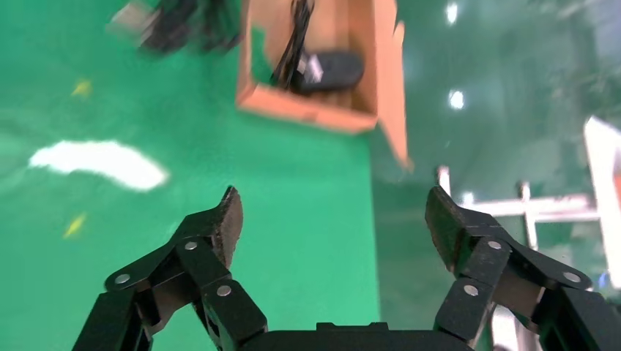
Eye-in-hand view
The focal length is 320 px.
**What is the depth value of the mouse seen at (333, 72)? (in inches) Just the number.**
16.6

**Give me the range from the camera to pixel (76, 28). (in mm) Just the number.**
299

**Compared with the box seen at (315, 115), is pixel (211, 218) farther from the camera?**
Nope

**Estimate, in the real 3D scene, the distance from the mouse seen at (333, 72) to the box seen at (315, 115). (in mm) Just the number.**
68

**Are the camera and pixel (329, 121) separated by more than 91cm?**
Nope

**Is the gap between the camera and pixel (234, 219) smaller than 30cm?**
Yep

